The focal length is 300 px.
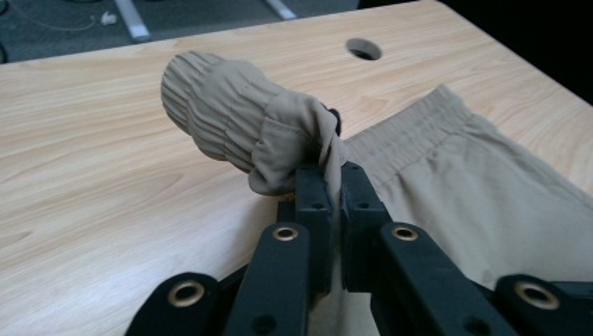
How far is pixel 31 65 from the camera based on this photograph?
0.903 feet

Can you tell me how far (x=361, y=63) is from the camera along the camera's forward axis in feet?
1.232

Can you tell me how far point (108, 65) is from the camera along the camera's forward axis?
0.294 meters

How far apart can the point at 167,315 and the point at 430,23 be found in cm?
55.1

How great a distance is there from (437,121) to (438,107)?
0.022 meters

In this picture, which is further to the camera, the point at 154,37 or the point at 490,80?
the point at 154,37

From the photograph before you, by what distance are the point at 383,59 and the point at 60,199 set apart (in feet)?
1.208

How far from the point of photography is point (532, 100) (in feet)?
1.314

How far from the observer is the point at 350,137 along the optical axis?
0.965 ft

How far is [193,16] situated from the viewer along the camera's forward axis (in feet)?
4.925

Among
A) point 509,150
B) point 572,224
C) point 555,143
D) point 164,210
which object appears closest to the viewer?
point 164,210

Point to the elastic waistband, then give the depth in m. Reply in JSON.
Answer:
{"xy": [231, 116], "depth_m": 0.120}

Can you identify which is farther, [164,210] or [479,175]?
[479,175]

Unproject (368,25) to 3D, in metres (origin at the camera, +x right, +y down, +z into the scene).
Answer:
(0.103, -0.205, 0.436)

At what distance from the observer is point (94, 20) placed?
1.371m

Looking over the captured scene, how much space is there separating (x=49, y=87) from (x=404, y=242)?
0.323 meters

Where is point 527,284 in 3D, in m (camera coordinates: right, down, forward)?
(0.044, 0.022, 0.058)

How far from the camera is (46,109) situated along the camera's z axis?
0.250 meters
